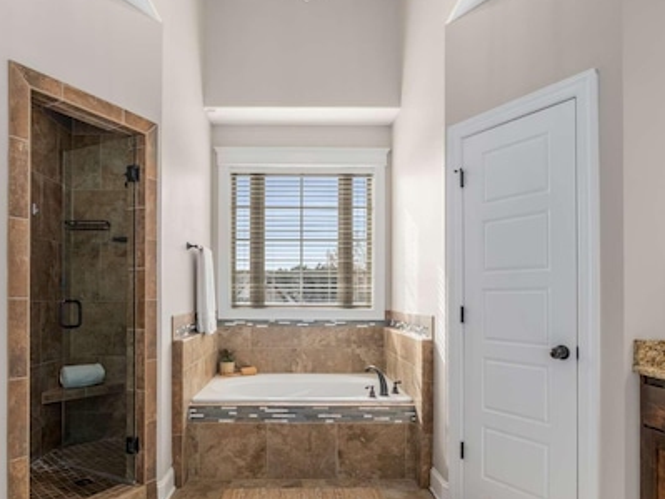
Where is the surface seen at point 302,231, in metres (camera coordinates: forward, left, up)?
(4.85, 0.28, 0.15)

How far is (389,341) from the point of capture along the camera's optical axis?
14.6ft

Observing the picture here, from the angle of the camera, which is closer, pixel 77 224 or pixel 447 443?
pixel 447 443

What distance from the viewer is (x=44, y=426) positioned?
11.4ft

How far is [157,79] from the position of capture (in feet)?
10.3

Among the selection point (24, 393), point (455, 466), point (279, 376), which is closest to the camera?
point (24, 393)

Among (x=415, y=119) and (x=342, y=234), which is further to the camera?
(x=342, y=234)

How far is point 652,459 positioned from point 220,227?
3607 millimetres

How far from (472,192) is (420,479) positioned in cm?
177

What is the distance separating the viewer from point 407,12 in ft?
13.9

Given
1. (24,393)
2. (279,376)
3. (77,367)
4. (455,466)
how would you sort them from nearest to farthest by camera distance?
(24,393)
(455,466)
(77,367)
(279,376)

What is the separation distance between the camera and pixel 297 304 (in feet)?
15.6

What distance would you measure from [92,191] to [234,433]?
2.02m

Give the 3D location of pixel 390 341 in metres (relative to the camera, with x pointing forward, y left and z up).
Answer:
(4.39, -0.47, -0.76)

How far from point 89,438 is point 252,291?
1766mm

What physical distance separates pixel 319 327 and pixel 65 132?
2493mm

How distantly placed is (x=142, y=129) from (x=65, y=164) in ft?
4.07

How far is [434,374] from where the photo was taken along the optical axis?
3342 mm

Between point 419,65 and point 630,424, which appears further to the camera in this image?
point 419,65

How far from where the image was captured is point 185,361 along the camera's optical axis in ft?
11.1

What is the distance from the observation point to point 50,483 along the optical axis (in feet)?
9.48

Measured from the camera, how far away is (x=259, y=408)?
11.3 feet

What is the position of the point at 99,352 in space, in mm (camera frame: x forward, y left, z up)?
(3774, 1685, -748)
